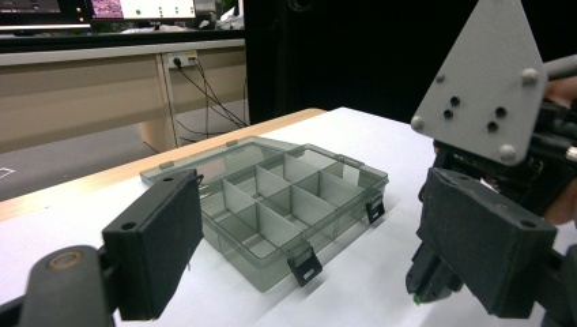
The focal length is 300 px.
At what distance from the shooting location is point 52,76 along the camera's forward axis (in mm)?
1078

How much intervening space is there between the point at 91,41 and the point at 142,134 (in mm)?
977

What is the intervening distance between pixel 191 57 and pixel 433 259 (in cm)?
144.1

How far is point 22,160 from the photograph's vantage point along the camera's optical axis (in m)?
1.740

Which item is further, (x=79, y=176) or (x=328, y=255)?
(x=79, y=176)

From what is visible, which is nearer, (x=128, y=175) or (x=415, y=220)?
(x=415, y=220)

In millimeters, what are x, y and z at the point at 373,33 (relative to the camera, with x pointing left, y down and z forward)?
(-270, -415, 937)

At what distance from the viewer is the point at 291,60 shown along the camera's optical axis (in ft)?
3.878

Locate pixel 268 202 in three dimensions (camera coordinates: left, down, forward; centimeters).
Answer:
(2.1, 4.0, 30.6)

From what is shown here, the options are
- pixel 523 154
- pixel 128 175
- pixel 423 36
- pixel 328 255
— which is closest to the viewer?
pixel 523 154

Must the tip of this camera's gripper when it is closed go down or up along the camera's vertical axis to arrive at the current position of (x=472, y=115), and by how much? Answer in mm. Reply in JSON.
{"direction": "up", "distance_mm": 30}

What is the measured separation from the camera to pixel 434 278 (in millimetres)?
189

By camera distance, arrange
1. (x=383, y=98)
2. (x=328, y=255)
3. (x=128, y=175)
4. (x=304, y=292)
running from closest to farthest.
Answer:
(x=304, y=292) < (x=328, y=255) < (x=128, y=175) < (x=383, y=98)

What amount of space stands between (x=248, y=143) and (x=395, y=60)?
0.633 m

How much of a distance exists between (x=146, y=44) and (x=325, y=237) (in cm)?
122.4

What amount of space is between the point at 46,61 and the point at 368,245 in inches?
49.22

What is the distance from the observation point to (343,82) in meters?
1.074

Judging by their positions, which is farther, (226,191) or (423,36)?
(423,36)

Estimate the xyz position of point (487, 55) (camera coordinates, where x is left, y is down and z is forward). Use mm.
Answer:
(-91, -50, 135)

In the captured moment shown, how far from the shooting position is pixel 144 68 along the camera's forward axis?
125.9cm

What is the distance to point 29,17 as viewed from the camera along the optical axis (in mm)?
1443

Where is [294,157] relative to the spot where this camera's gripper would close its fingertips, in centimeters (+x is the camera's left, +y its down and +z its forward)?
(0.1, -1.6, 29.7)

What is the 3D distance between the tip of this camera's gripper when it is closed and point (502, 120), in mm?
89

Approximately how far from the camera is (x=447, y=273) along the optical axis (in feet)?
0.609

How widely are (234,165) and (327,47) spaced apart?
804 mm

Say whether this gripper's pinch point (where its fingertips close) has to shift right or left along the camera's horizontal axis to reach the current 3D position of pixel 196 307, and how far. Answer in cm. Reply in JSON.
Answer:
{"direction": "left", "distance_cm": 8.2}

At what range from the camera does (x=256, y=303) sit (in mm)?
238
